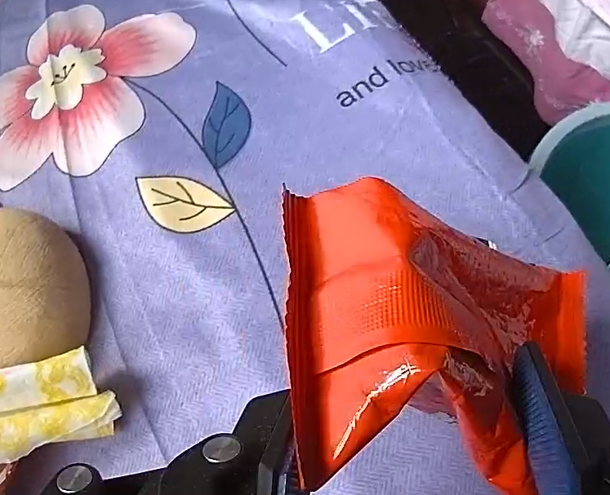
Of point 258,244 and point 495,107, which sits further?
point 495,107

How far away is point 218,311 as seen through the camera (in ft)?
0.705

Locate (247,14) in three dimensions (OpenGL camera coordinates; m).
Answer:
(-0.044, 0.152, -0.307)

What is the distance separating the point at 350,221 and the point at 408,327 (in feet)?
0.087

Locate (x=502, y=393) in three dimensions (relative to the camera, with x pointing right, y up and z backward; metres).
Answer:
(0.040, -0.031, -0.095)

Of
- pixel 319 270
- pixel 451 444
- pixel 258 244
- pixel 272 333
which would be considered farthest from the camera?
pixel 258 244

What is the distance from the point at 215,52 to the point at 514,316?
24.5 centimetres

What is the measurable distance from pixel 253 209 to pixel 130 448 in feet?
0.400

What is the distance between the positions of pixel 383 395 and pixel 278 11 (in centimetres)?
28.3

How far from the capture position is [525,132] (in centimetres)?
85.7

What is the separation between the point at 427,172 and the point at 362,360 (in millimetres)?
169

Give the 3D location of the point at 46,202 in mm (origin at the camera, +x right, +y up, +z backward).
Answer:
(-145, 23, -252)

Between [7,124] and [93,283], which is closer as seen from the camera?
[93,283]

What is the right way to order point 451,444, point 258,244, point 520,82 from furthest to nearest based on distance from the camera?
1. point 520,82
2. point 258,244
3. point 451,444

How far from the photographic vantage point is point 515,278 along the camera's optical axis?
129 millimetres

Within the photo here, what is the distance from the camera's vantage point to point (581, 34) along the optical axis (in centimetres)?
51.2

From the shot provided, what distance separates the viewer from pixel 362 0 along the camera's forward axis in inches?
11.93

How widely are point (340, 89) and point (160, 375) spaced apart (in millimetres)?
174

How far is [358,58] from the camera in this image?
0.889ft

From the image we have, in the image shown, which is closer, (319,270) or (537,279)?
(319,270)

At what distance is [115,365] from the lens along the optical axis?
0.681 ft

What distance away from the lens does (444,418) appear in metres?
0.185

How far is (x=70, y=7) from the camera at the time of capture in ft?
1.101
